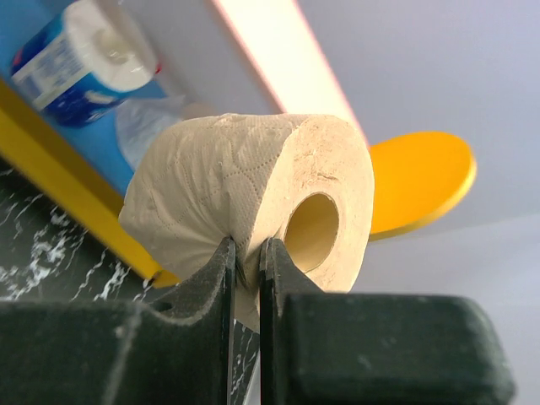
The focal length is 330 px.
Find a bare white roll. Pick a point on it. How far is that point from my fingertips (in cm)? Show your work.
Where the fingertips would meet: pixel (252, 243), depth: about 14.9 cm
Bare white roll: pixel (251, 179), depth: about 12.9 cm
Ahead = object depth - fingertip depth = 12.9 - 14.9 = -2.0 cm
Right of the fingertips: about 0.1 cm
Down from the fingertips: about -2.7 cm
Total distance = sqrt(ahead^2 + right^2 + down^2) = sqrt((-2.0)^2 + 0.1^2 + (-2.7)^2) = 3.4 cm
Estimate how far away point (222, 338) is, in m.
0.07
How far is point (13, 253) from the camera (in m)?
0.45
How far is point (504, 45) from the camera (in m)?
0.57
